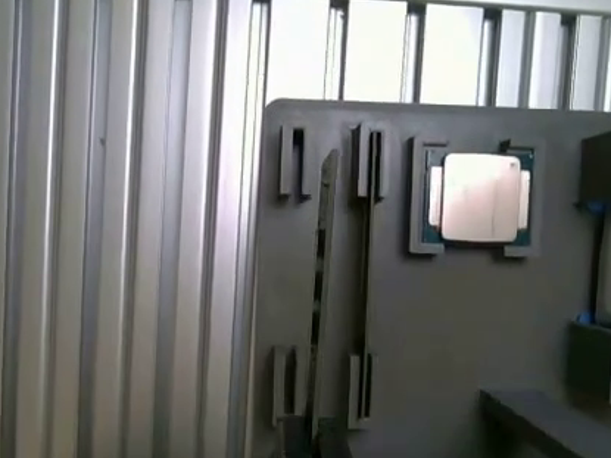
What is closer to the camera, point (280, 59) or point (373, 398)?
point (373, 398)

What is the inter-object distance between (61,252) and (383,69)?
0.192 metres

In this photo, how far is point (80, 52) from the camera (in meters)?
0.297

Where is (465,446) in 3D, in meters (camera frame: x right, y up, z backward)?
(0.084, -0.115, -0.301)

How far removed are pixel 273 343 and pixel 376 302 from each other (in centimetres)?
5.7

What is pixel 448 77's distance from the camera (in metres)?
0.314

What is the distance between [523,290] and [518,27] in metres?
0.138

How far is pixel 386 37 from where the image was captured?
0.312 metres

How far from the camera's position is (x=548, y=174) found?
1.018 feet

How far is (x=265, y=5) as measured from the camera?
310 mm

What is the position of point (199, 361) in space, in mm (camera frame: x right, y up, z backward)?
(-55, -69, -295)

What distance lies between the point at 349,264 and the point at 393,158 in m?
0.058

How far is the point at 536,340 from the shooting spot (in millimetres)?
307

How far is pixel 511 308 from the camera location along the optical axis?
0.306 m

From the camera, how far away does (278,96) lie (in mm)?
305

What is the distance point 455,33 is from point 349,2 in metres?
0.057

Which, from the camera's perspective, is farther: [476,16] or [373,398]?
[476,16]

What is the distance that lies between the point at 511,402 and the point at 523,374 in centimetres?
2.9

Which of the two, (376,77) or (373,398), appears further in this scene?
(376,77)

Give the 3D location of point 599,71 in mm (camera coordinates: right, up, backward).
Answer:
(154, 82, -322)

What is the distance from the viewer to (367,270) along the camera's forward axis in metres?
0.295
